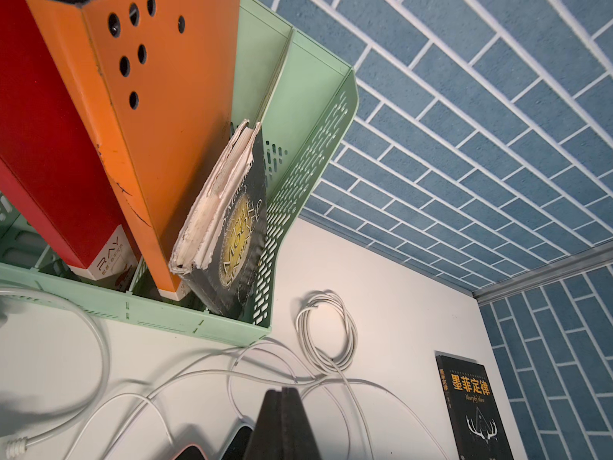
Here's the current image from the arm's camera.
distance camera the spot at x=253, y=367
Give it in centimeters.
approximately 35.6 centimeters

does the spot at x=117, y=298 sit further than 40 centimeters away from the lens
no

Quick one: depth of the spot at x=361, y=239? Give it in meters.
approximately 0.648 meters

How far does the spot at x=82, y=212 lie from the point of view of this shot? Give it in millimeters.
approximately 210 millimeters

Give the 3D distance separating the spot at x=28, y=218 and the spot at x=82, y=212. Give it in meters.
approximately 0.038 meters

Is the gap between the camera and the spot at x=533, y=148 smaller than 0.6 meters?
yes

